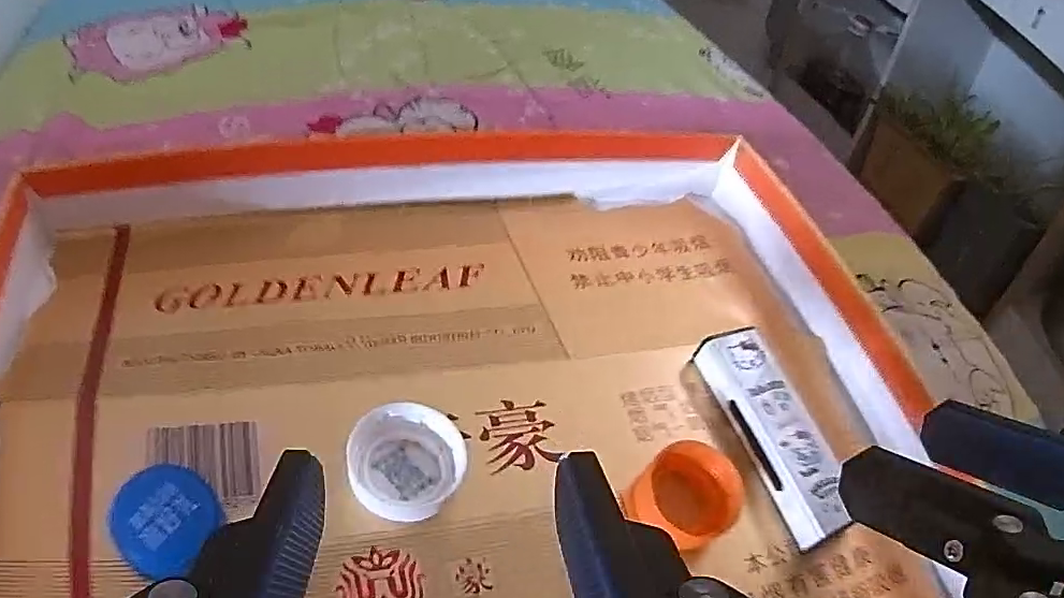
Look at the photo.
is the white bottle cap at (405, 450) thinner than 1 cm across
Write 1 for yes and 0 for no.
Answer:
0
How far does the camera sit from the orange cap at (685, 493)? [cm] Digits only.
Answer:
17.5
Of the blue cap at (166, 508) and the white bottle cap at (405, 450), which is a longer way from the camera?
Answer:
white bottle cap
